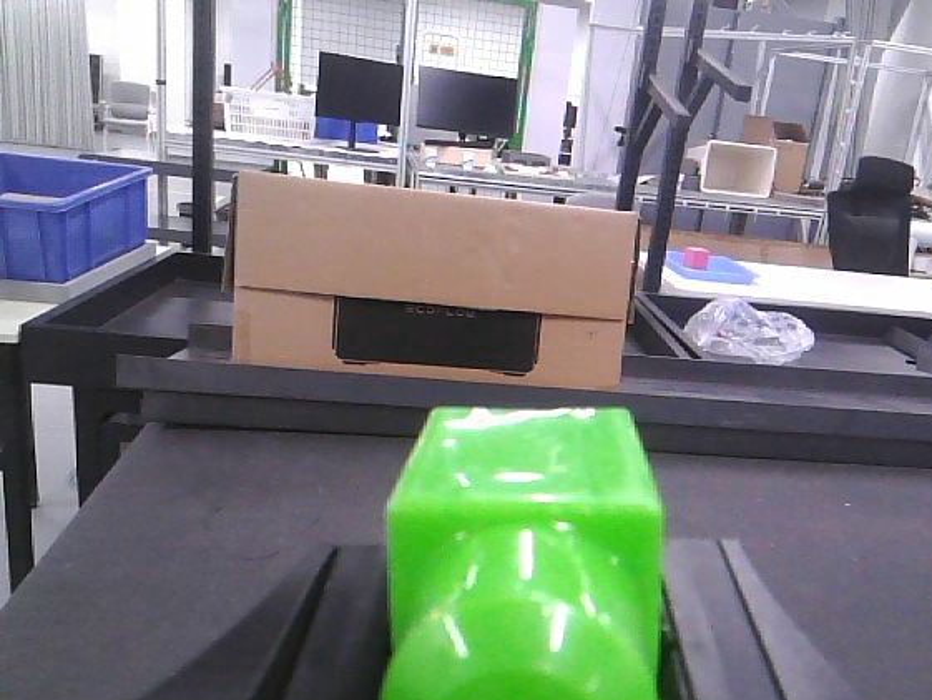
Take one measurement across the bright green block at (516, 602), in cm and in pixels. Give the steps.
Actual span: about 2.9 cm
Opposite edges: (390, 599), (659, 606)
Span in the image = sqrt((659 - 390)^2 + (606 - 599)^2) = 269 px
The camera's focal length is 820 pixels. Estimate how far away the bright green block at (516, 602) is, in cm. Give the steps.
Depth = focal length * actual span / span in the image = 820 * 2.9 / 269 = 8.8 cm
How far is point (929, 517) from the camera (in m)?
0.915
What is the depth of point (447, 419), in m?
0.107
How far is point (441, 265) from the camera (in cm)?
92.1
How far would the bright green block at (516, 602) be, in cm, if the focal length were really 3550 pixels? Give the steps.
Depth = focal length * actual span / span in the image = 3550 * 2.9 / 269 = 38.3 cm
